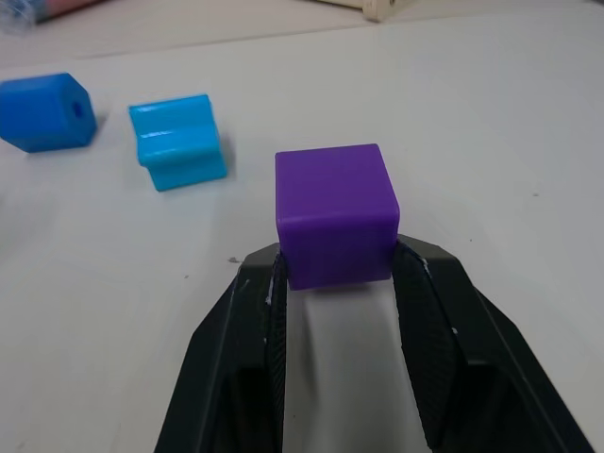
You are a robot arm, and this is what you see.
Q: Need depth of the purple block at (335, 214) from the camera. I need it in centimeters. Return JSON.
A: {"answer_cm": 9}
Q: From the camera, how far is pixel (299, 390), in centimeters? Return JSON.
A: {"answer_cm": 10}
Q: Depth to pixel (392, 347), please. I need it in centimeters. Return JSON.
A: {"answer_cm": 10}
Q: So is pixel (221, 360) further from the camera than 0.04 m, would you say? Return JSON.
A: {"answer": true}
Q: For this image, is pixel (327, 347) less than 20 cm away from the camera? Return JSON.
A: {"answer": true}
